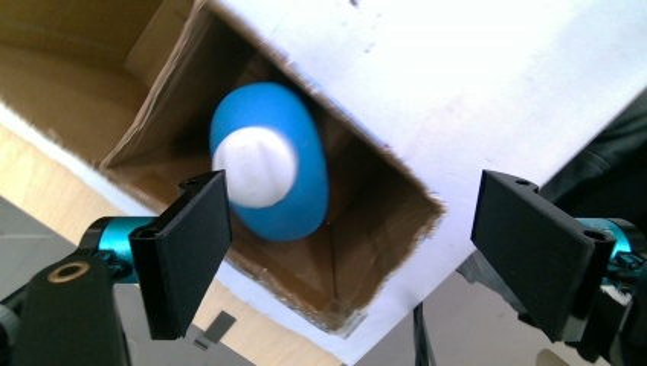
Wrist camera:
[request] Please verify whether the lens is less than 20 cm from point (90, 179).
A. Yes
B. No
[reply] B.
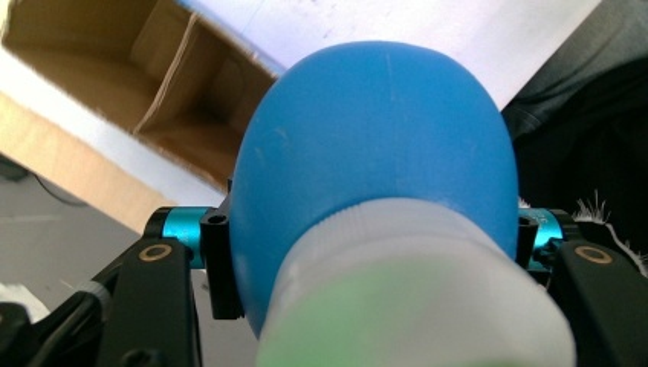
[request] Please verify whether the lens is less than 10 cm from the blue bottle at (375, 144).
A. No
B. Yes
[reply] B.
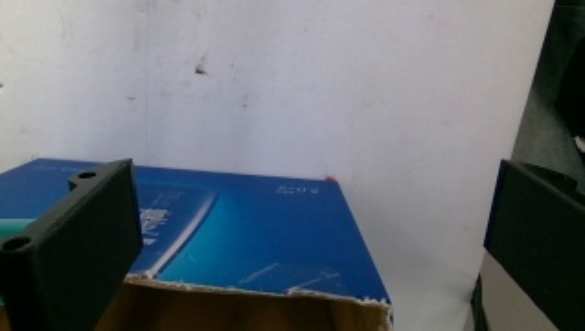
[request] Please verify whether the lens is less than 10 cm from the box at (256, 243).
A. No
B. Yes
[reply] A.
